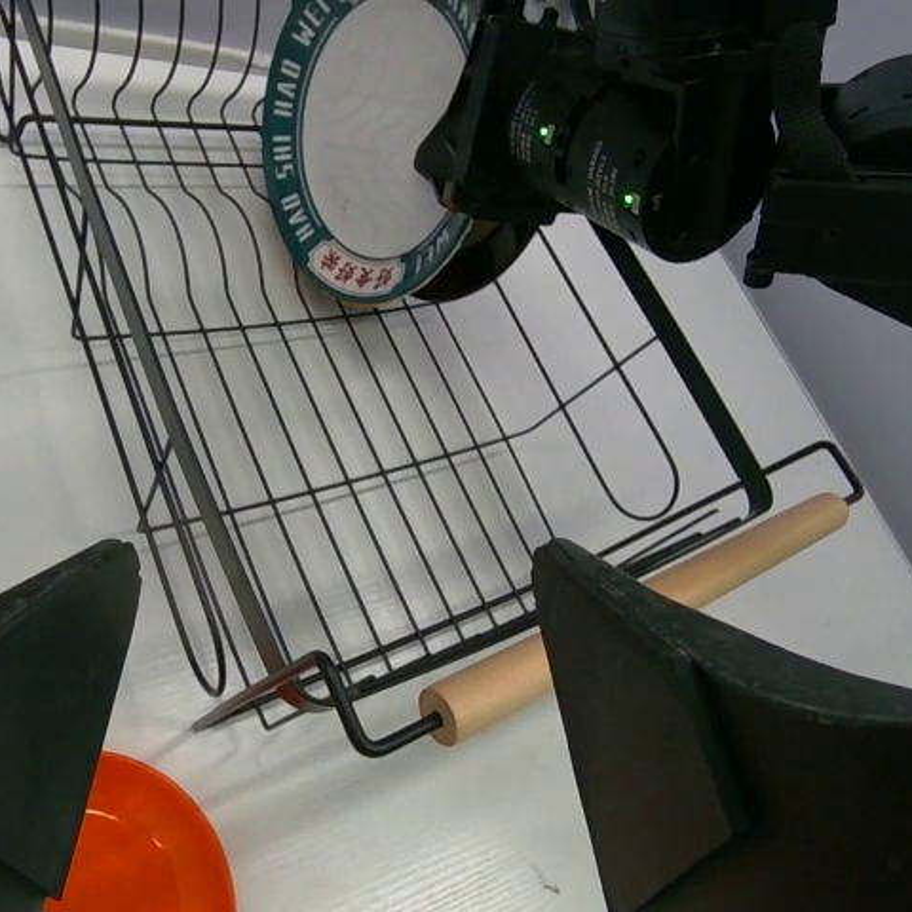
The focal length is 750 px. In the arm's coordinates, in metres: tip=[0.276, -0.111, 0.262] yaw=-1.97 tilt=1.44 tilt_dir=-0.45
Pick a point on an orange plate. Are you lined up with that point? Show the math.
Orange plate: at (151, 854)
Spot straight below the gripper: (133, 755)
Gap right in the image ≈ 0.014 m
Gap up in the image ≈ -0.042 m
Image right, in the arm's axes = (cos(yaw), sin(yaw)) = (cos(-1.97), sin(-1.97)) = (-0.389, -0.921)
Image up, in the arm's axes = (-sin(yaw), cos(yaw)) = (0.921, -0.389)
Move = gap right × image right + gap up × image up = 0.014 × (-0.389, -0.921) + (-0.042) × (0.921, -0.389) = (-0.044, 0.003) m
New position = tip + move = (0.276, -0.111) + (-0.044, 0.003) = (0.232, -0.108) m
Distance to move = √((-0.044)² + 0.003²) = 0.044 m
Lined up (within 0.02 m)? 0.044 ≥ 0.02, so no
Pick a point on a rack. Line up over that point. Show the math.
Rack: at (348, 475)
Spot straight below the gripper: (133, 755)
Gap right in the image ≈ 0.105 m
Gap up in the image ≈ 0.172 m
Image right, in the arm's axes = (cos(yaw), sin(yaw)) = (cos(-1.97), sin(-1.97)) = (-0.389, -0.921)
Image up, in the arm's axes = (-sin(yaw), cos(yaw)) = (0.921, -0.389)
Move = gap right × image right + gap up × image up = 0.105 × (-0.389, -0.921) + 0.172 × (0.921, -0.389) = (0.118, -0.164) m
New position = tip + move = (0.276, -0.111) + (0.118, -0.164) = (0.394, -0.275) m
Distance to move = √(0.118² + (-0.164)²) = 0.202 m
Lined up before moving (within 0.02 m)? 0.202 ≥ 0.02, so no
